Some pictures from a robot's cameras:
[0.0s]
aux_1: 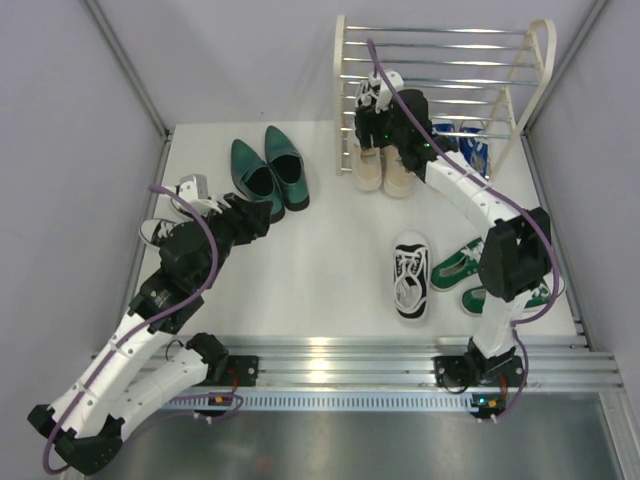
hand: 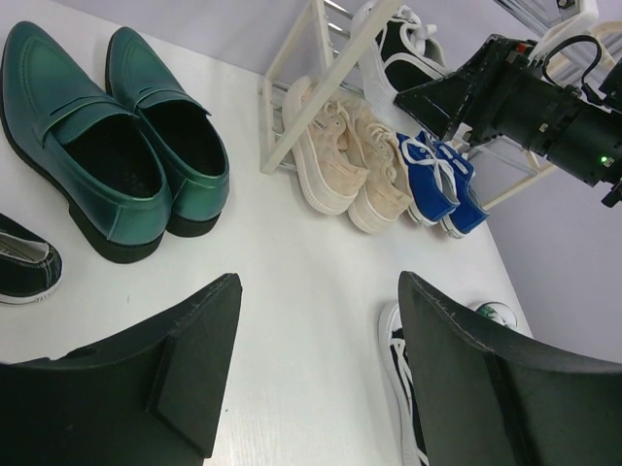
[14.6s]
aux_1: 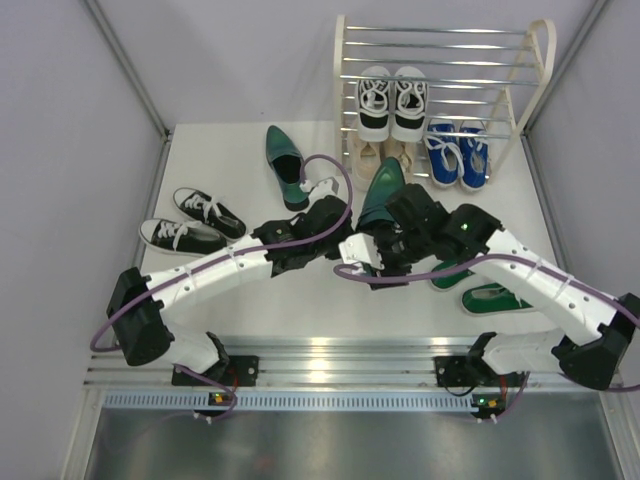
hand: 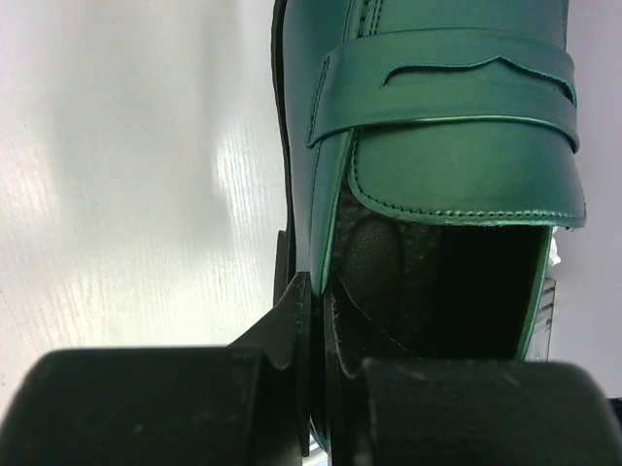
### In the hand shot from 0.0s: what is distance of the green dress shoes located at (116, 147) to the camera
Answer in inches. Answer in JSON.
{"answer_in": 14.9}

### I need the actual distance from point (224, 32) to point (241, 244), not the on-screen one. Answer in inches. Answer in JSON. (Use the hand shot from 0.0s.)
{"answer_in": 14.0}

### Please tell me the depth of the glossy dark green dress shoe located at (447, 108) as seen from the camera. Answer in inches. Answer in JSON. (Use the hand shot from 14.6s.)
{"answer_in": 4.2}

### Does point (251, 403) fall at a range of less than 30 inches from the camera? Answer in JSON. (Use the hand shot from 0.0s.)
{"answer": true}

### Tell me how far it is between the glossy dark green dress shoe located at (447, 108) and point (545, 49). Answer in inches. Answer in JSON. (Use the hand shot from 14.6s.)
{"answer_in": 1.4}

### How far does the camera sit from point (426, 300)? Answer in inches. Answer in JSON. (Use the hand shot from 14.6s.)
{"answer_in": 7.5}

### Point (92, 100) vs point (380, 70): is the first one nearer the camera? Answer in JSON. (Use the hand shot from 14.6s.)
{"answer": false}

